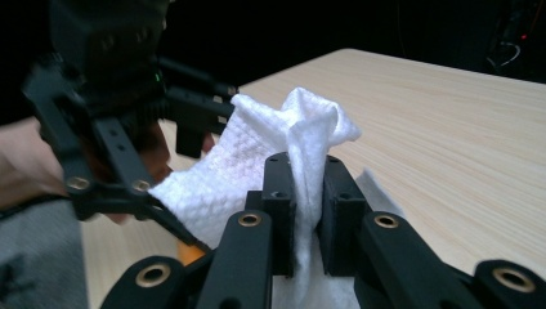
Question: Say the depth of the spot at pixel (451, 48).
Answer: 140.8 centimeters

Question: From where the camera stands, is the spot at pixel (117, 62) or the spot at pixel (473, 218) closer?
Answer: the spot at pixel (117, 62)

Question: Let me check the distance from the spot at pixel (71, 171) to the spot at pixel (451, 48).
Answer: 171.9 centimeters

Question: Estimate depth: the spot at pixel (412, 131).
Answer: 35.0 centimeters

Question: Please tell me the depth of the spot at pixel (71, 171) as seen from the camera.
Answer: 10.8 centimeters

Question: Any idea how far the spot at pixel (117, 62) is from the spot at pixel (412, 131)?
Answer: 32.8 centimeters

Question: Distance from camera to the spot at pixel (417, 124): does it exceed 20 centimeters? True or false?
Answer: true

